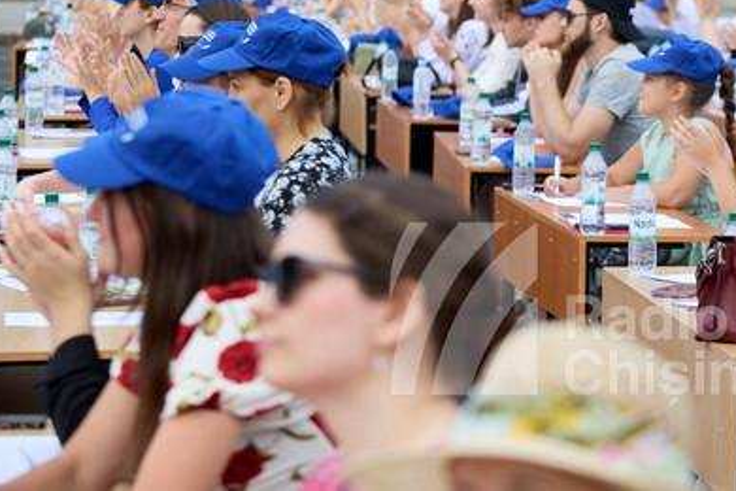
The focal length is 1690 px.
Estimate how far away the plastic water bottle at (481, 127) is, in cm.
875.8
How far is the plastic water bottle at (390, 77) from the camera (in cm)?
1136.7
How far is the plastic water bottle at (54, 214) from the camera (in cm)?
473.0
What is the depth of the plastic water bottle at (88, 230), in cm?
548.4
